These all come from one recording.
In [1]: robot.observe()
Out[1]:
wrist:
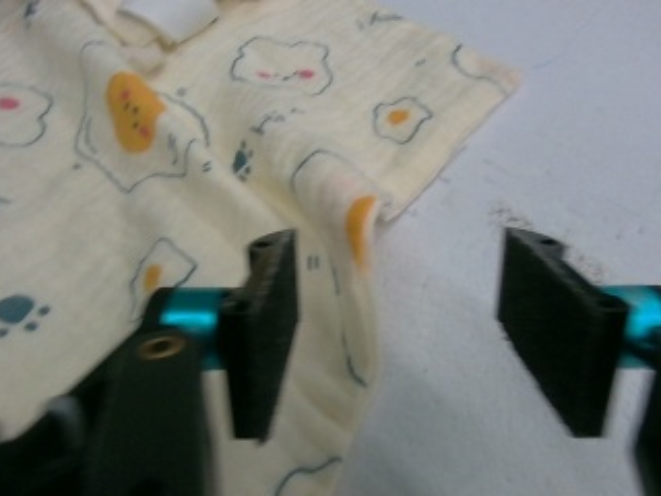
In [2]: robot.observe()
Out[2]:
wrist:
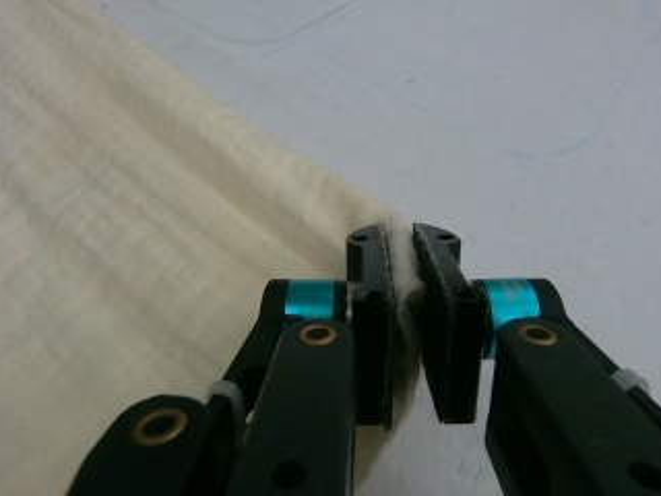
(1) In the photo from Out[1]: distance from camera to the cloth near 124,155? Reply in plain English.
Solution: From where the picture was taken, the cloth near 124,155 is about 18.5 cm away.
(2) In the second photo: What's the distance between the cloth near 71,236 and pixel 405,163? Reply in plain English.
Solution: The estimated distance from pixel 405,163 to the cloth near 71,236 is 10.9 cm.
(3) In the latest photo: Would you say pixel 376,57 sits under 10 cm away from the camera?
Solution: nope
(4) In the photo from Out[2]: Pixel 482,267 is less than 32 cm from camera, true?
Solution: yep
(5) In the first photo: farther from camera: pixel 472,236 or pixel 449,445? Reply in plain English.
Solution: When pixel 472,236 and pixel 449,445 are compared by camera distance, the farther is pixel 472,236.
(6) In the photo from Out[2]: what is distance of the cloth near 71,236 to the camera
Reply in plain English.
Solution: Along the camera's viewing axis, the cloth near 71,236 is 11.8 cm out.
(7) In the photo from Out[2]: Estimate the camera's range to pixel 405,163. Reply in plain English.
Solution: The range from the camera to pixel 405,163 is 16.5 cm.
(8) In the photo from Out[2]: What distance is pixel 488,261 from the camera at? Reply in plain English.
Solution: Pixel 488,261 is at a depth of 14.3 cm.
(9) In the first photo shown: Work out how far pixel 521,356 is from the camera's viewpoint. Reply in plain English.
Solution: Seen from the camera, pixel 521,356 lies at a depth of 9.4 cm.
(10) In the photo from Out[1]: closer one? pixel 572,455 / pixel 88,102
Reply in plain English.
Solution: Weighing pixel 572,455 against pixel 88,102 for camera distance, the nearer is pixel 572,455.
